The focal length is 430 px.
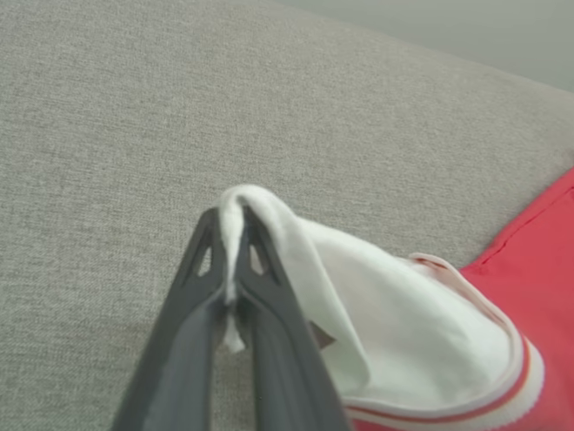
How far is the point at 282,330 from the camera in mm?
72

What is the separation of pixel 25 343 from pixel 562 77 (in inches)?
36.01

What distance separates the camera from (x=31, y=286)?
138 mm

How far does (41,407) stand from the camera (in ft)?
0.399

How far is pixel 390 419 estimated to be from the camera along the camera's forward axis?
0.136 m

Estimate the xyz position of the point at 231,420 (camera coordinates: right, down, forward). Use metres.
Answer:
(-0.019, 0.069, 0.145)

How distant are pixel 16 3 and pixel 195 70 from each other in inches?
4.56

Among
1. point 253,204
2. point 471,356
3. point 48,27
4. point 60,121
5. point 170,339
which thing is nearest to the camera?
point 170,339

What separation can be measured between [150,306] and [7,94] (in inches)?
4.94

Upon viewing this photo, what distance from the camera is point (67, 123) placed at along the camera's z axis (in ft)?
0.601

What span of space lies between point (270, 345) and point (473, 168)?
0.863ft

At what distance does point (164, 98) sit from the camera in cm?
22.0

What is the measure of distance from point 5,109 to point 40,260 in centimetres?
8.2

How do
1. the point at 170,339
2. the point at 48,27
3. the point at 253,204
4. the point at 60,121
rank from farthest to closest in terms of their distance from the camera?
the point at 48,27 > the point at 60,121 > the point at 253,204 > the point at 170,339

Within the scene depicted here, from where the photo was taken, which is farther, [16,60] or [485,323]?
[16,60]

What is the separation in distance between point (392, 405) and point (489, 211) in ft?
0.585

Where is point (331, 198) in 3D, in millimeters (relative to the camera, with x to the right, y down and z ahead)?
(22, -9, 225)

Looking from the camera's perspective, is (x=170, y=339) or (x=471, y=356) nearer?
(x=170, y=339)

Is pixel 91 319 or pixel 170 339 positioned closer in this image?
pixel 170 339

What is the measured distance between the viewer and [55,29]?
0.222m

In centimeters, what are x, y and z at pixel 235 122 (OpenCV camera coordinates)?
(-2.8, -5.1, 23.1)

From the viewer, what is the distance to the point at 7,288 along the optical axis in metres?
0.133

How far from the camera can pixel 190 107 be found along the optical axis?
22.4cm
